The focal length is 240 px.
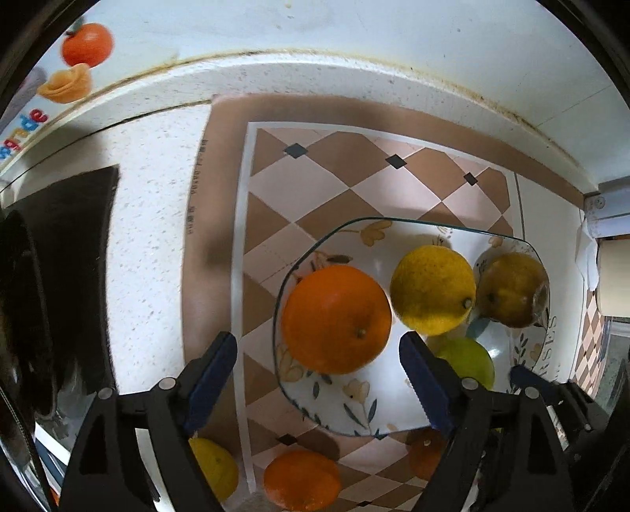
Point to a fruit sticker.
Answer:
(87, 43)

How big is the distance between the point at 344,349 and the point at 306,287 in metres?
0.037

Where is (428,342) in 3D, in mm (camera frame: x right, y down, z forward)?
(90, 60, 173)

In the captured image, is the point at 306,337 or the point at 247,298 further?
the point at 247,298

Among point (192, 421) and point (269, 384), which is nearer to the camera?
point (192, 421)

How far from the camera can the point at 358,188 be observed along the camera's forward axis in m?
0.179

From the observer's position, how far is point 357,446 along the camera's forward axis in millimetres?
174

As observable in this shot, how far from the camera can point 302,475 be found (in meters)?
0.131

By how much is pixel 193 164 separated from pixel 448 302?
8.24 inches

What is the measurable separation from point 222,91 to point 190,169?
0.258 ft

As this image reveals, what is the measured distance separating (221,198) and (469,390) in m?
0.191

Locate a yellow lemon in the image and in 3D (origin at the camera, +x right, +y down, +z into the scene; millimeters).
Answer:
[433,289], at (65, 12, 122)

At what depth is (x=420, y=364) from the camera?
0.291ft

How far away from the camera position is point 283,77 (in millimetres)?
153

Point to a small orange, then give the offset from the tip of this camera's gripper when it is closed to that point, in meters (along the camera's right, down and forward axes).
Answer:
[427,452], offset (0.095, 0.123, 0.014)

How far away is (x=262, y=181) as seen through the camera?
0.565ft

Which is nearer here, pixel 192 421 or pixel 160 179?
pixel 192 421

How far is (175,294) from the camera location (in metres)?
0.165

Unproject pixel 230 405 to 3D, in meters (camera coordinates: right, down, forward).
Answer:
(-0.071, 0.113, 0.166)

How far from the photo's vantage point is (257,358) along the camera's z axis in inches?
6.65
